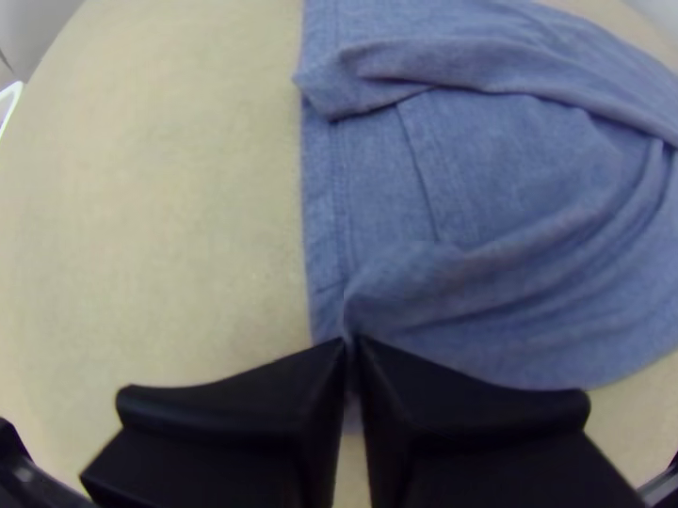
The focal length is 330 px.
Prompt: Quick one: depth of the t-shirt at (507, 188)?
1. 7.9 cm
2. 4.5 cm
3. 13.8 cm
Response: 3. 13.8 cm

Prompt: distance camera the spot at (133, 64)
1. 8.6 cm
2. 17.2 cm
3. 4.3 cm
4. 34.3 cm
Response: 2. 17.2 cm

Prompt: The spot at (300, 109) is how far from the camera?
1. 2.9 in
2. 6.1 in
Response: 2. 6.1 in

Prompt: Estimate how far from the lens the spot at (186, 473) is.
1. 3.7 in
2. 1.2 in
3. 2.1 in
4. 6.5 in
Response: 2. 1.2 in

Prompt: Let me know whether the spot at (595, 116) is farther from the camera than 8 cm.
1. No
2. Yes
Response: 2. Yes

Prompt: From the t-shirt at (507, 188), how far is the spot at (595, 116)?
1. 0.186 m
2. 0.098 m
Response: 2. 0.098 m

